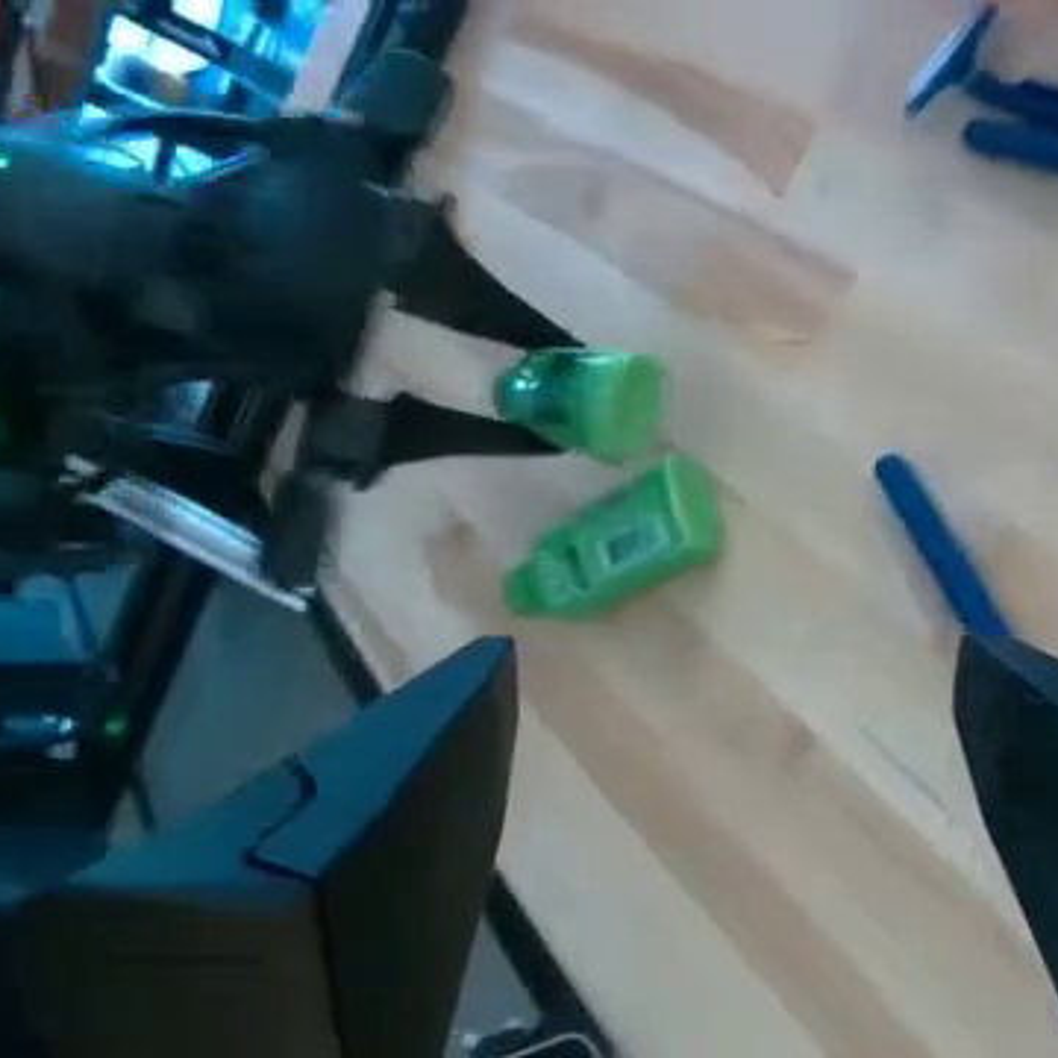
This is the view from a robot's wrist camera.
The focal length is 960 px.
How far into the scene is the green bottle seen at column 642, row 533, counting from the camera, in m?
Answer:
Approx. 0.338 m.
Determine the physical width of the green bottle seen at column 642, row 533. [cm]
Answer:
Approx. 3.8 cm.
